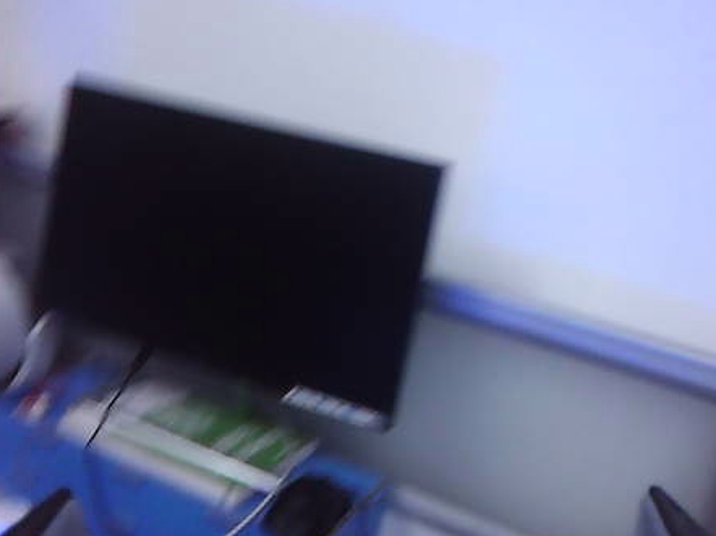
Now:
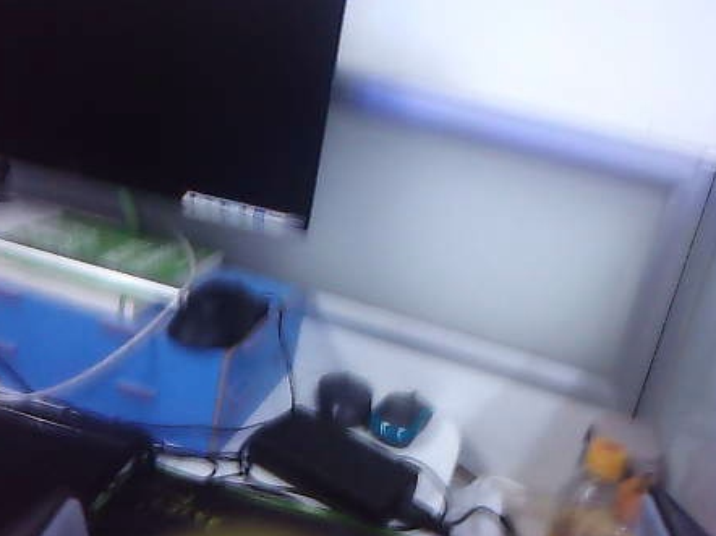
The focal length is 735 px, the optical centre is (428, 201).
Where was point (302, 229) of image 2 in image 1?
[386, 427]
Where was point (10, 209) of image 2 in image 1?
[149, 388]
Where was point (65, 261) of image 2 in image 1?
[186, 445]
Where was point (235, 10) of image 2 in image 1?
[340, 235]
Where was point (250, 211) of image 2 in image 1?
[342, 409]
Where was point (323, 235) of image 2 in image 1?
[411, 428]
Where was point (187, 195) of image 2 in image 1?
[295, 387]
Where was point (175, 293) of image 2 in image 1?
[273, 485]
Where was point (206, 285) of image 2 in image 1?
[299, 479]
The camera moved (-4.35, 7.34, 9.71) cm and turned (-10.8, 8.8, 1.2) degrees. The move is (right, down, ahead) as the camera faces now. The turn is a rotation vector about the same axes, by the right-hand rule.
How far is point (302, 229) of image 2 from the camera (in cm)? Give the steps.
Same point in image 1: (386, 427)
Lens distortion: small
With the camera's turn undone = (386, 427) rotated by (10.8, -8.8, -1.2) degrees = (278, 287)
Disparity in y = 287 - 229 = 58 px
Pixels from centre = 287 - 201 = 86 px
Depth = (focal length * move down - pixels from centre * move ahead) / disparity = (735 * 7.34 - 86 * 9.71) / 58 = (5394.9 - 835.06) / 58 = 4559.84 / 58 = 78.6 cm
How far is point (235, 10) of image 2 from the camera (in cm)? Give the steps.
Same point in image 1: (340, 235)
Lens distortion: small
With the camera's turn undone = (340, 235) rotated by (10.8, -8.8, -1.2) degrees = (220, 97)
Disparity in y = 97 - 10 = 87 px
Pixels from centre = 97 - 201 = -104 px
Depth = (focal length * move down - pixels from centre * move ahead) / disparity = (735 * 7.34 - (-104) * 9.71) / 87 = (5394.9 - (-1009.84)) / 87 = 6404.74 / 87 = 73.6 cm
